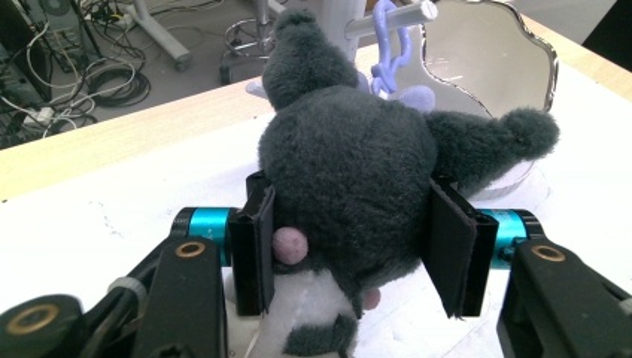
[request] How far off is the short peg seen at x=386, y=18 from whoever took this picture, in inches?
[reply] ~5.0 inches
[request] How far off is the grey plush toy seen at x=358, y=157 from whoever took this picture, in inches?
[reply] ~3.1 inches
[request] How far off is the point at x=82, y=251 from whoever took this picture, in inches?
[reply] ~8.4 inches
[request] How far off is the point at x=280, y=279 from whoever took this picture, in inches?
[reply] ~3.1 inches
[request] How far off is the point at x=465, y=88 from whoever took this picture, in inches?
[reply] ~11.7 inches
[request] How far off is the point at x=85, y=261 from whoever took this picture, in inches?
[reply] ~8.3 inches
